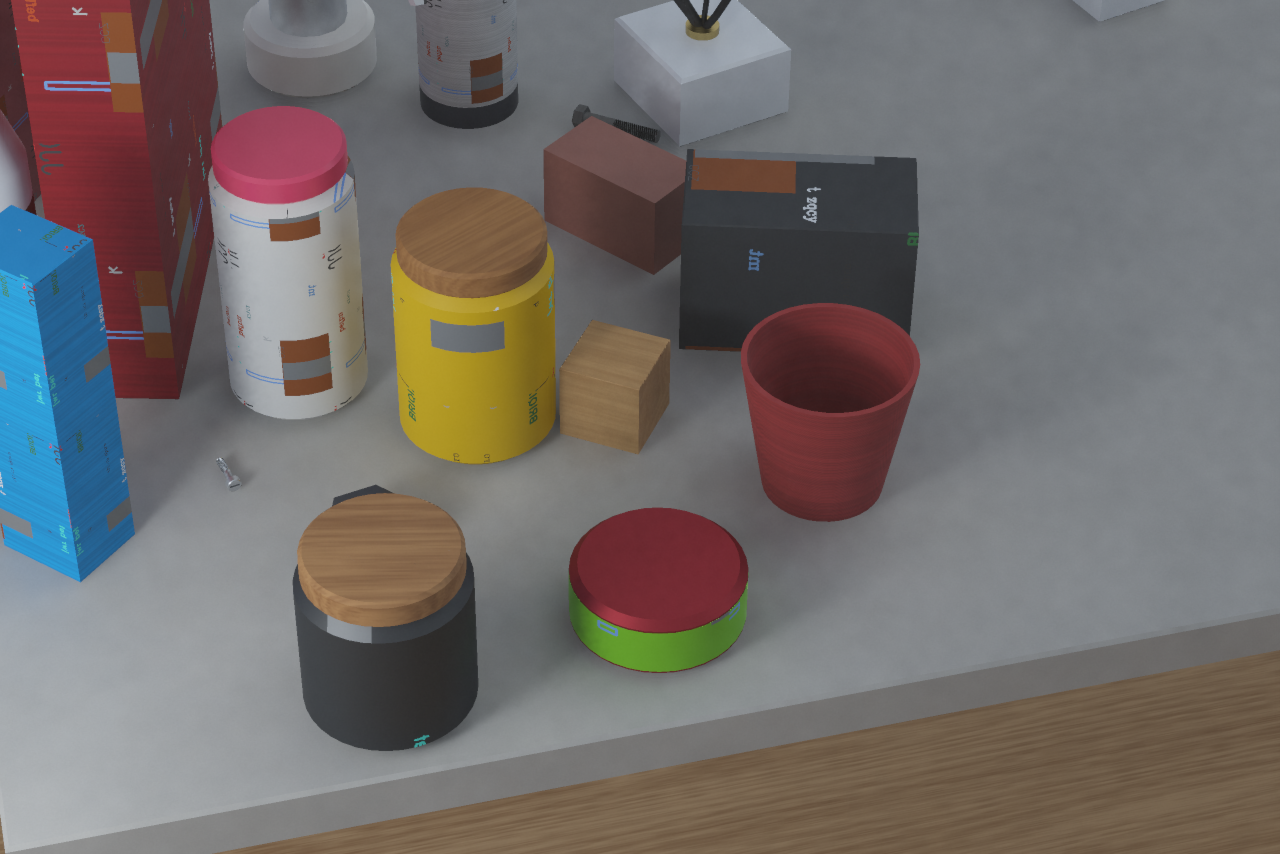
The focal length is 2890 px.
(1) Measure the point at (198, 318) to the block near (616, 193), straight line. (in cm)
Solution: 24 cm.
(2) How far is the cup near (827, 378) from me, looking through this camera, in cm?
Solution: 146 cm.
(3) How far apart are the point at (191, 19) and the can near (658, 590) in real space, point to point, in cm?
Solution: 42 cm.
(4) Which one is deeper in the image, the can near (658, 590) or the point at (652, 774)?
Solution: The point at (652, 774).
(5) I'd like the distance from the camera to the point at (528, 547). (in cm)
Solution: 142 cm.
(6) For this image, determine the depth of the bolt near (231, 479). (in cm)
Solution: 144 cm.
